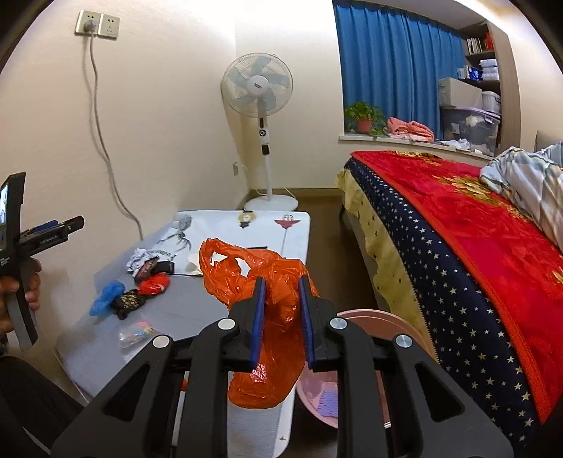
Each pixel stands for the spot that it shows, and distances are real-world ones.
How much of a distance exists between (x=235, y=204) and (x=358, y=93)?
1671 millimetres

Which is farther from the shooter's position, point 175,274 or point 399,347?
point 175,274

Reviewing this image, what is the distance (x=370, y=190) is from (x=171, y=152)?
730 mm

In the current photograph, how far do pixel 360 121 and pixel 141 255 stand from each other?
1828 millimetres

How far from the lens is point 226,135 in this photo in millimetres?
1240

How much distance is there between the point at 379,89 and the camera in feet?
5.686

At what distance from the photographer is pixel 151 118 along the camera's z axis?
540 millimetres

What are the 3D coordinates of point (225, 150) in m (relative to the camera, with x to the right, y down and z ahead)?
(-0.347, -0.499, 1.237)

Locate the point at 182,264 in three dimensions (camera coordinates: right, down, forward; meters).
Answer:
(-0.255, 0.086, 0.511)

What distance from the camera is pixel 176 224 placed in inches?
27.87

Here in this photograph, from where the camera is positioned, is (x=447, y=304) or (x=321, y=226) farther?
(x=321, y=226)

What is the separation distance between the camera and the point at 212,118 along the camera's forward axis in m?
1.007

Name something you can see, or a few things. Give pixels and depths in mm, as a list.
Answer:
- orange plastic bag (271,317): 112 mm
- pink bin (394,322): 360 mm

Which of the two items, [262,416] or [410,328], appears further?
[410,328]

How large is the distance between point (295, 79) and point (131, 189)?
137.6cm

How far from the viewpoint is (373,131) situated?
160.0 cm

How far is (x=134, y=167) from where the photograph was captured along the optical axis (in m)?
0.506

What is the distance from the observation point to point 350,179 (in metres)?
0.971
